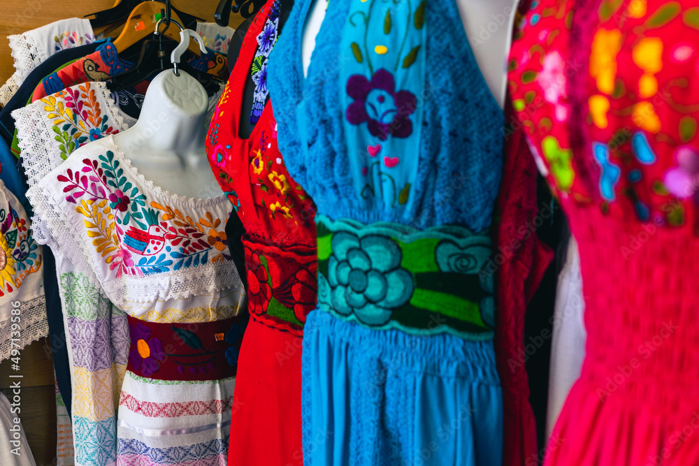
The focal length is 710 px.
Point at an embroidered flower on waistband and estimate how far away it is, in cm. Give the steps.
Position in the image: (367, 277)
Edge pixels: (342, 232), (389, 318)
Size in the image = √((389 − 342)² + (318 − 232)²) = 98 px
Actual size ≈ 15.0 cm
Depth = focal length × actual size ÷ size in the image = 710 × 15.0 ÷ 98 = 108.7 cm
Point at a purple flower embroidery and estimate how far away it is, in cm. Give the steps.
Position in the image: (380, 105)
Edge pixels: (349, 79), (412, 131)
Size in the image = √((412 − 349)² + (131 − 79)²) = 82 px
Actual size ≈ 11.6 cm
Depth = focal length × actual size ÷ size in the image = 710 × 11.6 ÷ 82 = 100.4 cm
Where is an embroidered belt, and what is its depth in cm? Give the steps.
Position in the image: (407, 277)
Edge pixels: (319, 258), (492, 295)
Size in the image = √((492 − 319)² + (295 − 258)²) = 177 px
Actual size ≈ 26.0 cm
Depth = focal length × actual size ÷ size in the image = 710 × 26.0 ÷ 177 = 104.3 cm
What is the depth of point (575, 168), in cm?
84.4
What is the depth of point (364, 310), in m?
1.085
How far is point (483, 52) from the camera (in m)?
0.978
